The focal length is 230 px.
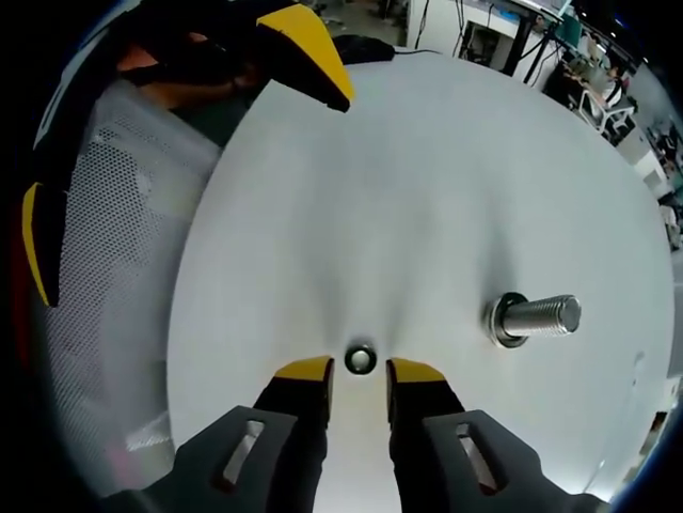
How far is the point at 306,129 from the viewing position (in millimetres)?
177

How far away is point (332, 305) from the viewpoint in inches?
5.34

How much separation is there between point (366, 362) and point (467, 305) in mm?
73

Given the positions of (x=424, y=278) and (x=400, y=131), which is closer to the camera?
(x=424, y=278)

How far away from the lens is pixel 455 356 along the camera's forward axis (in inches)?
4.78

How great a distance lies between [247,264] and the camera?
147 mm

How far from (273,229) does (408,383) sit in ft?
0.418

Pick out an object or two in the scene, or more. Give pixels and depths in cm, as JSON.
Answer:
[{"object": "small washer", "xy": [362, 360], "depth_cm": 12.5}, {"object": "large upright bolt", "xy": [534, 316], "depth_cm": 8.3}]

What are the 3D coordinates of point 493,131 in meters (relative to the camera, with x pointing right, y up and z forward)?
(0.145, 0.130, 0.167)

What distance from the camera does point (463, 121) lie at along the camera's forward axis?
171mm

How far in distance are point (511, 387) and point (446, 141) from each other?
0.663ft

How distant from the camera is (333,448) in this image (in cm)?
11.0

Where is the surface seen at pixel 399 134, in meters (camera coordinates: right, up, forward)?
(0.043, 0.108, 0.168)

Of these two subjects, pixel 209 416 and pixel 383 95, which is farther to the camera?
pixel 383 95

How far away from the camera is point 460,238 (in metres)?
0.141

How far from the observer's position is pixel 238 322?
13.6 centimetres

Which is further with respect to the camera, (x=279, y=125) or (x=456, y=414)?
(x=279, y=125)

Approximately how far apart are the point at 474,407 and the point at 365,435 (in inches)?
2.91
